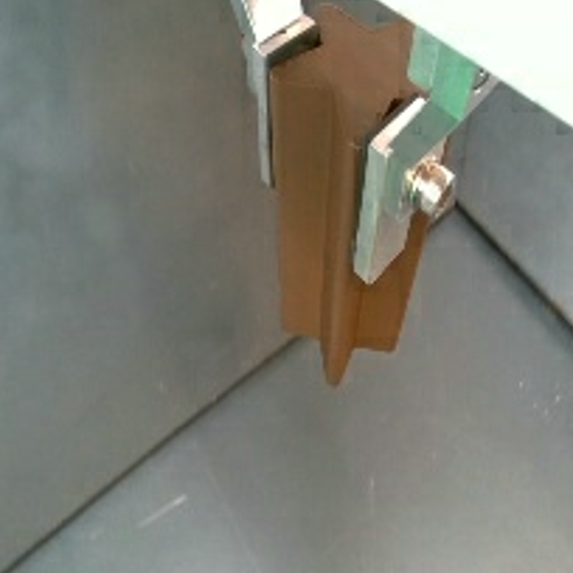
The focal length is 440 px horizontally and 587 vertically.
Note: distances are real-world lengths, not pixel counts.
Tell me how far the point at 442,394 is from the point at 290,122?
0.211 m

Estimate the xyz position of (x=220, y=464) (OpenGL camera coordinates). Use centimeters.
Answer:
(-4.1, -8.3, -27.2)

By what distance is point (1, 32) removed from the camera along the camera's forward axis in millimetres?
218

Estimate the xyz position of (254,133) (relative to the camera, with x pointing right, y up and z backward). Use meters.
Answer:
(-0.020, 0.072, -0.279)

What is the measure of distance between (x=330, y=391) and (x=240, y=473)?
0.233ft

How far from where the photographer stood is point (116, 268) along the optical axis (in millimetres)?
251

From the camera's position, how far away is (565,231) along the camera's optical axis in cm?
31.3

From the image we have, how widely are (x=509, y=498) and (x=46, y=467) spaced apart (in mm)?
271

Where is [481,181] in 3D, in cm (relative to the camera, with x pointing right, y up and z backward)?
(15.9, 6.4, -35.3)

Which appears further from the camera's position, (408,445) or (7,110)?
(408,445)

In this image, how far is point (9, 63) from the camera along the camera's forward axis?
221 millimetres

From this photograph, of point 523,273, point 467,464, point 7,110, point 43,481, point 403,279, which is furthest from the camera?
point 523,273

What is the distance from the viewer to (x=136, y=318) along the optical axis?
25.7 cm

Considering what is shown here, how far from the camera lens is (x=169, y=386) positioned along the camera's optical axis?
0.883 ft

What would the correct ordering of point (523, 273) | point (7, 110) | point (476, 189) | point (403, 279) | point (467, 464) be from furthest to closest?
1. point (476, 189)
2. point (523, 273)
3. point (467, 464)
4. point (7, 110)
5. point (403, 279)

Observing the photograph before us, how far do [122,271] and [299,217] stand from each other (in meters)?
0.139

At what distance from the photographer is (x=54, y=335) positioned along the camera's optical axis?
0.240 metres

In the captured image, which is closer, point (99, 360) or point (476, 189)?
point (99, 360)

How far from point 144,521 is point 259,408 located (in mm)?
84

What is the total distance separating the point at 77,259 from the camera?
0.792 ft

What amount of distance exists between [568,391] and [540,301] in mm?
57

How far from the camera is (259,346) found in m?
0.293

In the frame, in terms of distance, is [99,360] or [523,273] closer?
[99,360]
